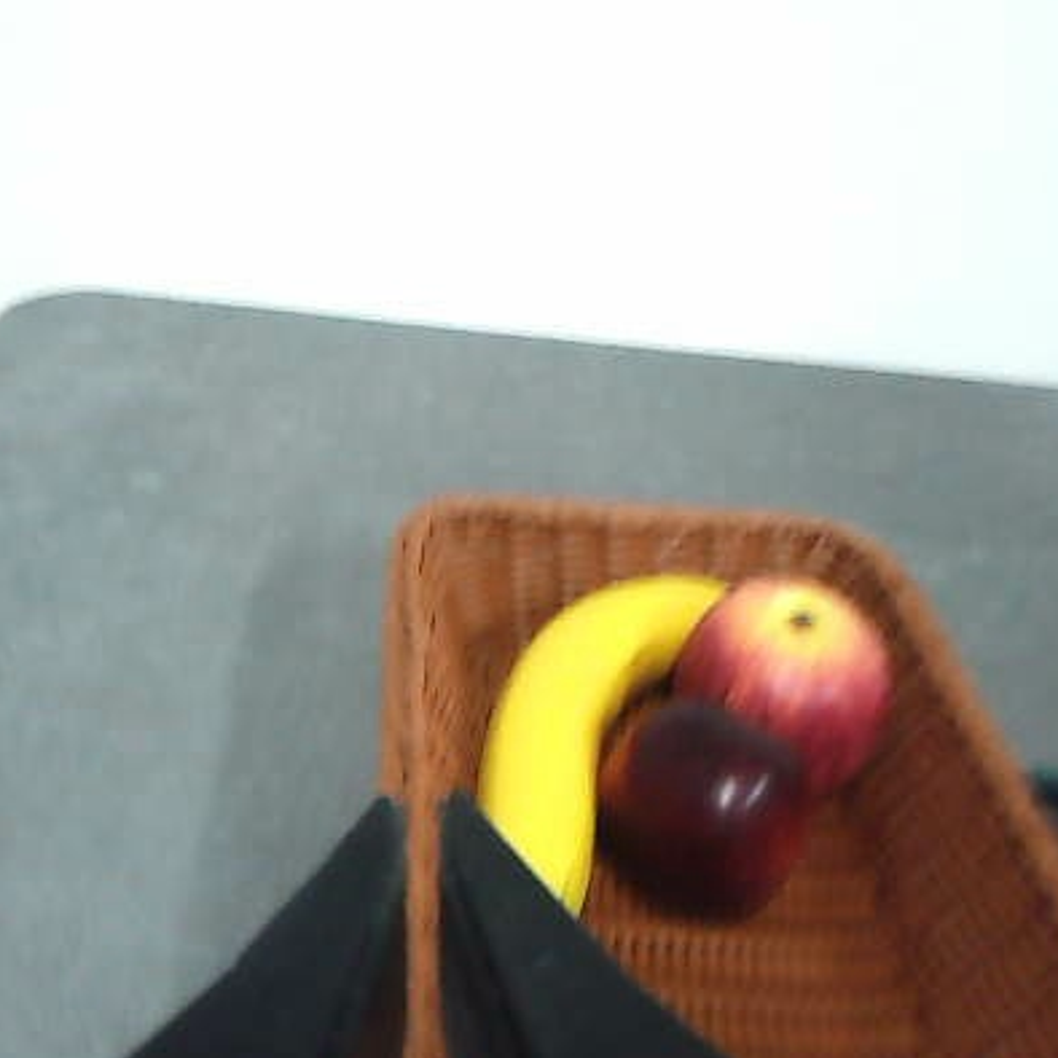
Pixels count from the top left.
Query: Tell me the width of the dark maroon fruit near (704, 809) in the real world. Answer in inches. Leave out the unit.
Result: 2.3
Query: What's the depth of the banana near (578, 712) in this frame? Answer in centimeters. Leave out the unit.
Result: 40.0
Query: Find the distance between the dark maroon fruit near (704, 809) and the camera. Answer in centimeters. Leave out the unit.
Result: 35.4
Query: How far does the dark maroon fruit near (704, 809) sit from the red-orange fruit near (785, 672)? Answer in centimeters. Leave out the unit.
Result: 6.1
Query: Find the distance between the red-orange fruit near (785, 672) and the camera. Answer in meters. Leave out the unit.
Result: 0.390
